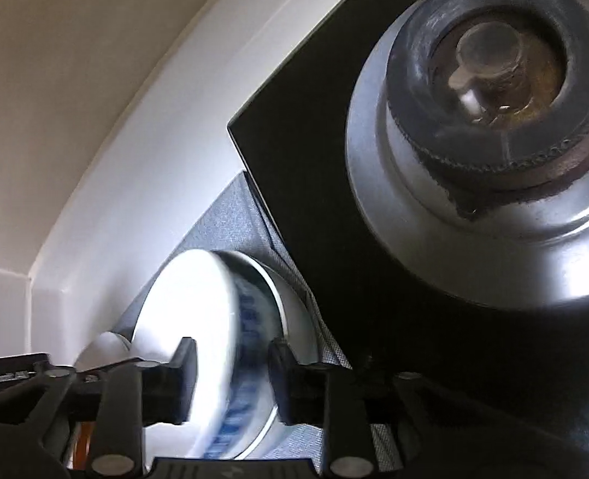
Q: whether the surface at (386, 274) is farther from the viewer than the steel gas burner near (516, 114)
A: yes
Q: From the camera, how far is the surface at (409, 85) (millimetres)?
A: approximately 177 millimetres
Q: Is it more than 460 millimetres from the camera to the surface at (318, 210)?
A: no
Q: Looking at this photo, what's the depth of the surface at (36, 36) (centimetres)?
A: approximately 27.4 centimetres
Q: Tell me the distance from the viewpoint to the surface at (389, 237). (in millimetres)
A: approximately 203 millimetres
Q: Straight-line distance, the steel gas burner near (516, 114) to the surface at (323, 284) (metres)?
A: approximately 0.132 metres
